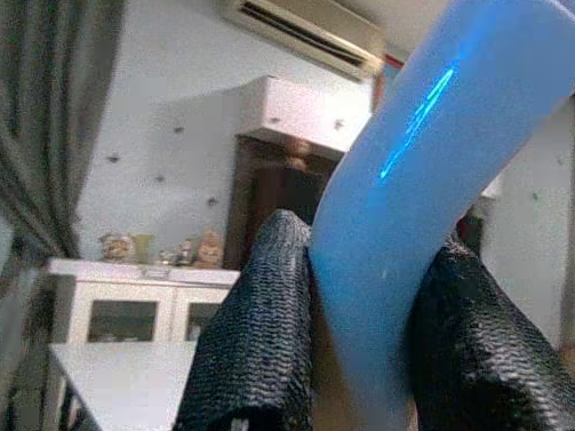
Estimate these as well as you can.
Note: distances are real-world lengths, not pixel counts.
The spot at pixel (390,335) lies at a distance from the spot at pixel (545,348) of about 2.3 cm.
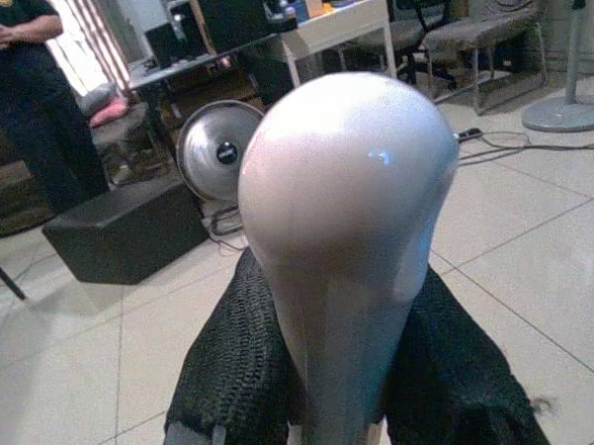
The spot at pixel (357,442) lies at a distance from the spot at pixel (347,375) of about 2.8 cm.
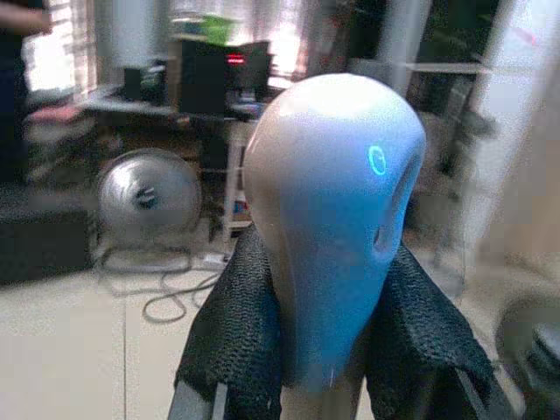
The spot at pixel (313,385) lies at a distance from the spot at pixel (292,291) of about 2.7 cm.
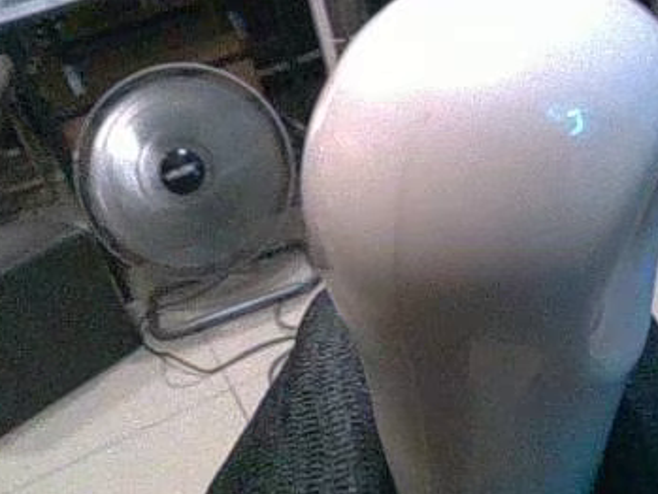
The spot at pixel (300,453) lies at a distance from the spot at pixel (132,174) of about 144.4 cm.
